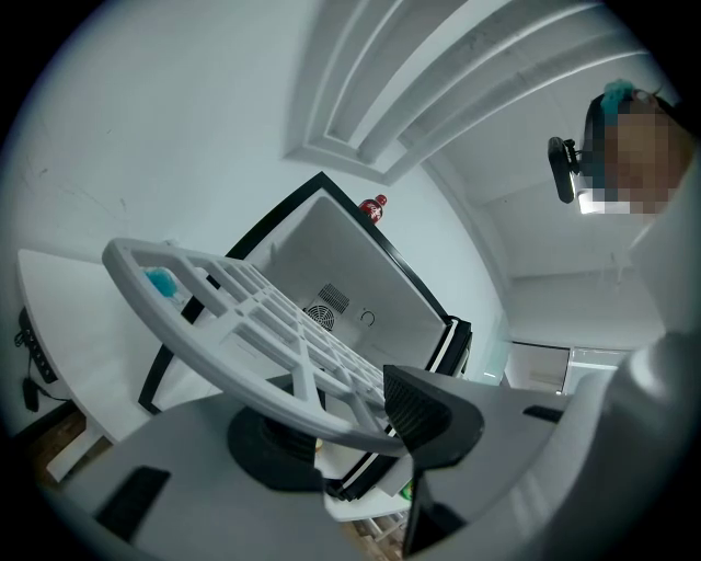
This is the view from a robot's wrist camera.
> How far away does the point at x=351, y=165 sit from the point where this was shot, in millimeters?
around 873 mm
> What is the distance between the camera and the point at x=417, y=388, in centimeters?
around 7.2 cm
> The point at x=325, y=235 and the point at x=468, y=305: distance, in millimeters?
around 1454 mm
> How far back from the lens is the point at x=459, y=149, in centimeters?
around 117.7 cm
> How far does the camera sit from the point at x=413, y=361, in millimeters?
around 333 mm
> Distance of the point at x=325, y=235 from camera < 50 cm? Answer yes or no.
yes
